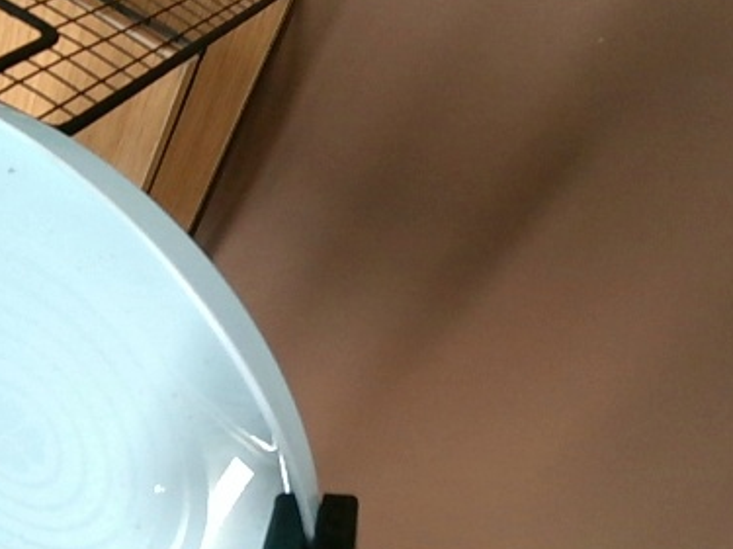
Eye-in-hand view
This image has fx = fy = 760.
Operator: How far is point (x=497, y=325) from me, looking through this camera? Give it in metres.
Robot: 0.520 m
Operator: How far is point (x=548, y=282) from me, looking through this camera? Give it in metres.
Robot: 0.494 m
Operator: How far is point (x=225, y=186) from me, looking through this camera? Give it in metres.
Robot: 0.506 m
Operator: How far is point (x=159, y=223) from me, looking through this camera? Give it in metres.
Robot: 0.141 m
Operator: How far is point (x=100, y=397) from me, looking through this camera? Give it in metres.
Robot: 0.179 m
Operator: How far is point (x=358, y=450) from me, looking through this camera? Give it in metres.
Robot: 0.609 m
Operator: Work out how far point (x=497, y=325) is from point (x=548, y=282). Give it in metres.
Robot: 0.049 m
